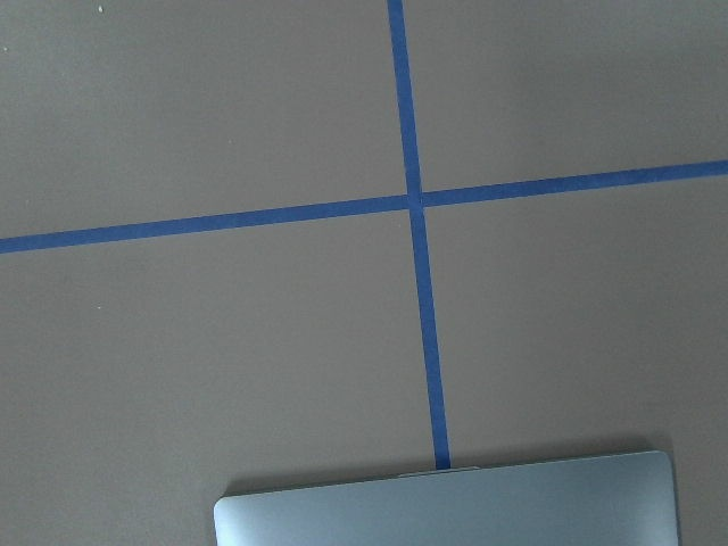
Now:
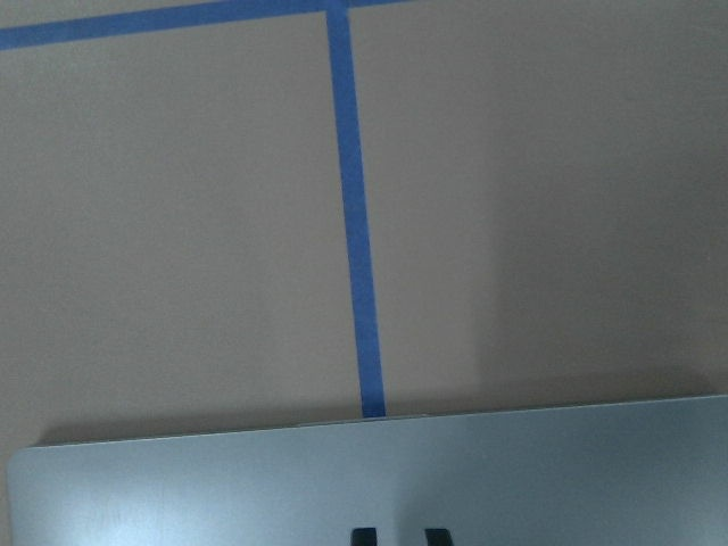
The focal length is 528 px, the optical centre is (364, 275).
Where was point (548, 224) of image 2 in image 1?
[552, 345]
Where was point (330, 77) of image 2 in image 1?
[411, 253]
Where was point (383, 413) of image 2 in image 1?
[449, 466]
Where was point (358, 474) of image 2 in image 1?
[439, 506]
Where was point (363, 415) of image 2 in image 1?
[436, 467]
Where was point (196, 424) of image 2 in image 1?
[330, 477]
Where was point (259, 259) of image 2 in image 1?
[368, 371]
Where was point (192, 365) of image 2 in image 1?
[327, 440]
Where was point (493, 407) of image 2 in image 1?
[519, 460]
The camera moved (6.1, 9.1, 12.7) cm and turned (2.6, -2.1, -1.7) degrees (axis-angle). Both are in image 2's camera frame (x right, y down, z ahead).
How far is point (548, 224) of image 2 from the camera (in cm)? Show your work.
Same point in image 1: (552, 345)
Lens distortion: small
Without the rotation = (552, 345) rotated by (-2.6, 2.1, 1.7) degrees = (573, 377)
Shift in y = 377 − 224 = 153 px
Pixels from centre = 377 − 275 = 102 px
Depth = (focal length × move down − pixels from centre × move ahead) / shift = (528 × 9.1 − 102 × 12.7) / 153 = (4804.8 − 1295.4) / 153 = 3509.4 / 153 = 22.9 cm
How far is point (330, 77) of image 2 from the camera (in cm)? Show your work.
Same point in image 1: (411, 253)
Lens distortion: small
Without the rotation = (411, 253) rotated by (-2.6, 2.1, 1.7) degrees = (431, 279)
Shift in y = 279 − 77 = 202 px
Pixels from centre = 279 − 275 = 4 px
Depth = (focal length × move down − pixels from centre × move ahead) / shift = (528 × 9.1 − 4 × 12.7) / 202 = (4804.8 − 50.8) / 202 = 4754 / 202 = 23.5 cm
